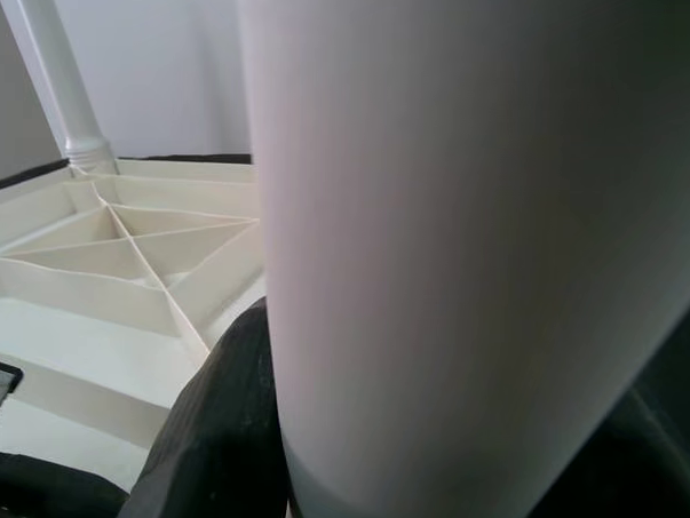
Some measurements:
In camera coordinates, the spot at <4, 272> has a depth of 0.343 metres.
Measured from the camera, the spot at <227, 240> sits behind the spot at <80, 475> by 0.181 metres.
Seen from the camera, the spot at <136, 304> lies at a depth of 0.302 metres.
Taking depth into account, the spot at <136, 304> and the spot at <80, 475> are 0.150 metres apart.
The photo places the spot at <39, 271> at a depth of 0.334 metres.
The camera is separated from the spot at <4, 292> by 0.347 metres.
